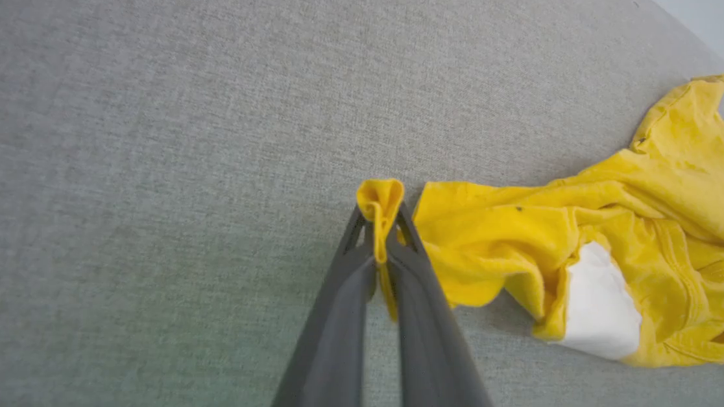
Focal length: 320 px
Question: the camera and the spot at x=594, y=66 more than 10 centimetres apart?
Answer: yes

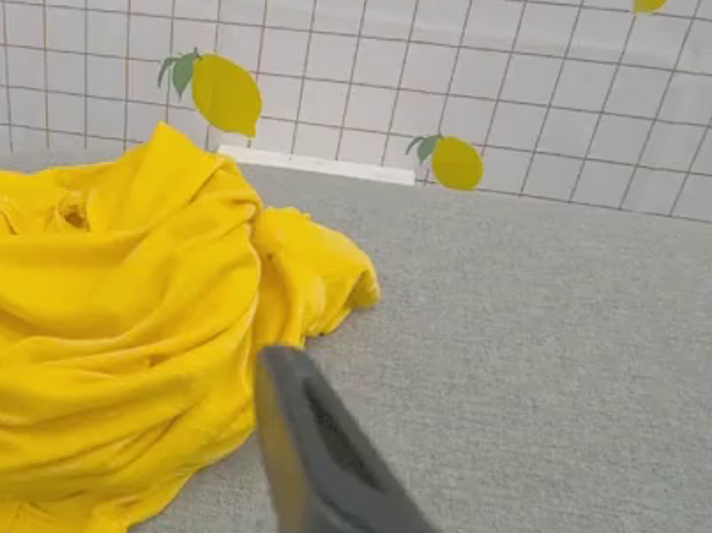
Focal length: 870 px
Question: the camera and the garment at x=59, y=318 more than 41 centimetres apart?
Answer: no

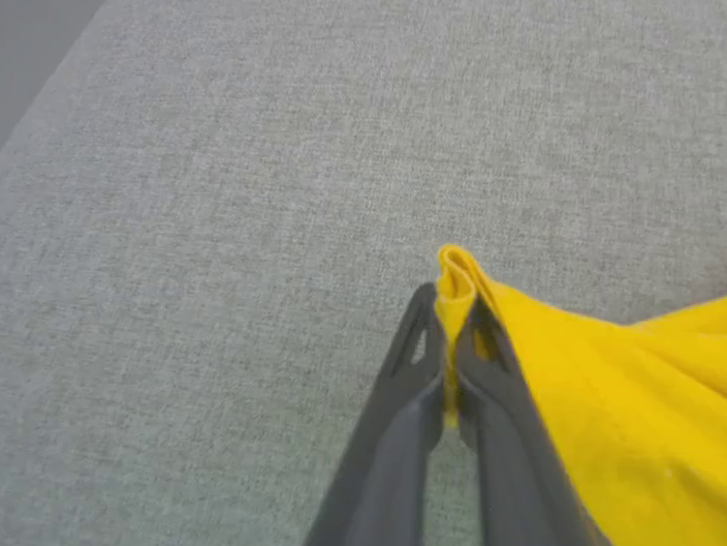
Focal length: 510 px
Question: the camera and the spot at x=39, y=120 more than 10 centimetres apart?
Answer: yes

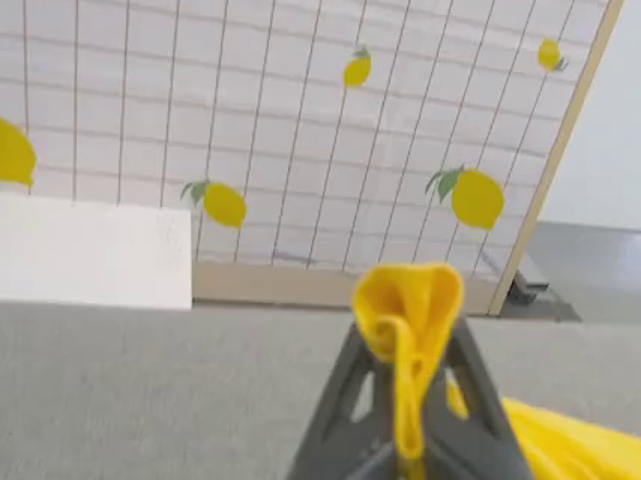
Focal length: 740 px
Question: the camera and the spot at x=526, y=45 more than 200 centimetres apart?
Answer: no

